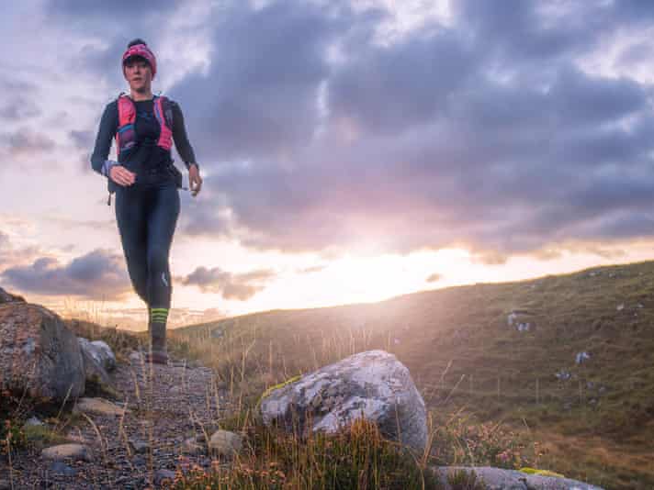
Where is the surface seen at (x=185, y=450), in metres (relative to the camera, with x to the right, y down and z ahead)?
(-1.34, 1.93, 4.97)

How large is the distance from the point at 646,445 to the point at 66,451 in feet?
120

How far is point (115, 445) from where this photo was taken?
16.7 ft

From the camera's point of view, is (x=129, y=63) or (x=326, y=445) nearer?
(x=326, y=445)

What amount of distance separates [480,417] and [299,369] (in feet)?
95.0

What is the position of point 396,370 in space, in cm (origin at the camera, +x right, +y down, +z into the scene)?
(74, 134, 569)

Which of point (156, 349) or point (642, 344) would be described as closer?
point (156, 349)

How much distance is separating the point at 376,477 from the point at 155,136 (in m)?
5.79

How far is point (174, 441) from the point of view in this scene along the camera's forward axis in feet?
17.4

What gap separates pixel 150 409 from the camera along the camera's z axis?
21.4ft

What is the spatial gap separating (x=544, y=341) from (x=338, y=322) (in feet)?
66.1

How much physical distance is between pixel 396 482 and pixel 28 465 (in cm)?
304

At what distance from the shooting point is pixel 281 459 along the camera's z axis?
4596 mm

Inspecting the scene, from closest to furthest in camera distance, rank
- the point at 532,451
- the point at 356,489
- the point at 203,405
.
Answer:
the point at 356,489 → the point at 203,405 → the point at 532,451

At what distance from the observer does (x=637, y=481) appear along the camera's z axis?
24.7 metres

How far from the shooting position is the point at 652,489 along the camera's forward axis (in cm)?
2245

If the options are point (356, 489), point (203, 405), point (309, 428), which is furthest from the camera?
point (203, 405)

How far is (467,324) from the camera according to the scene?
52383 mm

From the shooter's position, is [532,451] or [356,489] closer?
[356,489]

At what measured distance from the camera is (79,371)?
264 inches

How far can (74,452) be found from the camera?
460cm

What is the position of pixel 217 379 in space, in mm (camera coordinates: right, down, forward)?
(-1998, 2446, 9610)

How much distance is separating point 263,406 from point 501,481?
2603mm
